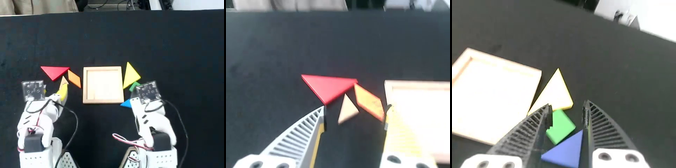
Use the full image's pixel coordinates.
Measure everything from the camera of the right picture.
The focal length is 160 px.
camera depth of the spot at pixel (500, 58): 0.262 meters.
the yellow triangle at (553, 92) camera range: 0.247 meters.
camera distance the spot at pixel (635, 6) minus the green square at (561, 126): 1.158 meters.
the spot at pixel (527, 98) depth: 0.231 meters.
distance camera to the spot at pixel (590, 15): 0.398 meters.
camera range to the spot at pixel (478, 112): 0.206 meters.
